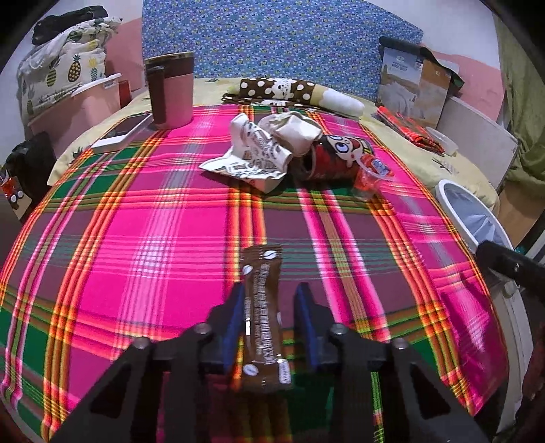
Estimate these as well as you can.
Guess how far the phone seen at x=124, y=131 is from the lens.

26.1 cm

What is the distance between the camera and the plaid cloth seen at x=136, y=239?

14.4 cm

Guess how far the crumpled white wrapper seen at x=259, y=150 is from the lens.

19.0 cm

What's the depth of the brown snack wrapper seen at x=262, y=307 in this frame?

10.7 cm

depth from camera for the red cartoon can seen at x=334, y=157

18.8 cm

